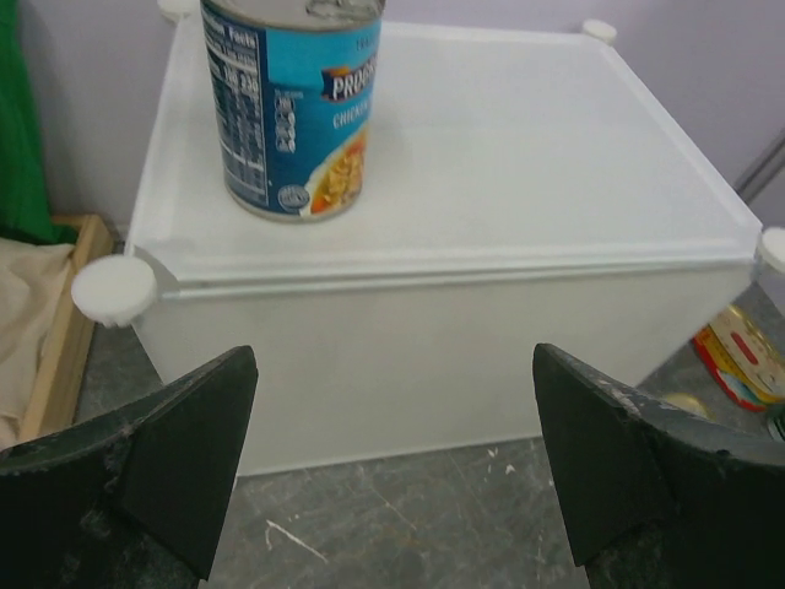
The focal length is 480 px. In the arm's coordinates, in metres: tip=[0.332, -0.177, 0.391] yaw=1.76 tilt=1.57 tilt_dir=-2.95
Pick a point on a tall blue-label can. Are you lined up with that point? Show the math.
Tall blue-label can: pixel (292, 61)
Going straight down, the gripper lands at: (335, 572)
Offset right in the image ≈ -0.049 m
Offset up in the image ≈ 0.133 m
Image right, in the arm's axes = (cos(yaw), sin(yaw)) = (cos(1.76), sin(1.76)) = (-0.188, 0.982)
Image up, in the arm's axes = (-sin(yaw), cos(yaw)) = (-0.982, -0.188)
Move = offset right × image right + offset up × image up = -0.049 × (-0.188, 0.982) + 0.133 × (-0.982, -0.188) = (-0.121, -0.073) m
Target = tip + move = (0.332, -0.177) + (-0.121, -0.073) = (0.211, -0.250) m
Length of the move = √((-0.121)² + (-0.073)²) = 0.141 m
Lined up (within 0.02 m)? 0.141 ≥ 0.02, so no
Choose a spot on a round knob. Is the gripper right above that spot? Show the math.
Round knob: pixel (115, 287)
Going straight down, the gripper lands at: (335, 572)
Offset right in the image ≈ -0.123 m
Offset up in the image ≈ 0.065 m
Image right, in the arm's axes = (cos(yaw), sin(yaw)) = (cos(1.76), sin(1.76)) = (-0.188, 0.982)
Image up, in the arm's axes = (-sin(yaw), cos(yaw)) = (-0.982, -0.188)
Move = offset right × image right + offset up × image up = -0.123 × (-0.188, 0.982) + 0.065 × (-0.982, -0.188) = (-0.041, -0.133) m
Target = tip + move = (0.332, -0.177) + (-0.041, -0.133) = (0.291, -0.310) m
Length of the move = √((-0.041)² + (-0.133)²) = 0.139 m
Lined up (within 0.02 m)? 0.139 ≥ 0.02, so no
